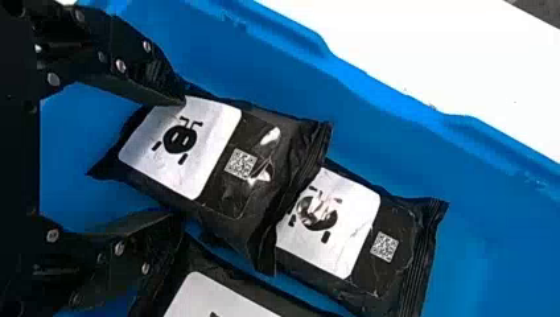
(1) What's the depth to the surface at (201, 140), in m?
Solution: 0.167 metres.
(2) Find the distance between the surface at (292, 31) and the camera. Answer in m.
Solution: 0.152 metres.
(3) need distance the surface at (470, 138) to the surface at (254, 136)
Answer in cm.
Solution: 11.9 centimetres.
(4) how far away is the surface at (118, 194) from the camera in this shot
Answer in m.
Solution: 0.191 metres.
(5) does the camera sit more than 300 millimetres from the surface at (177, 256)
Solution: No.
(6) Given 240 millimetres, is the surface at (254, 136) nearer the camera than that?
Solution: Yes.
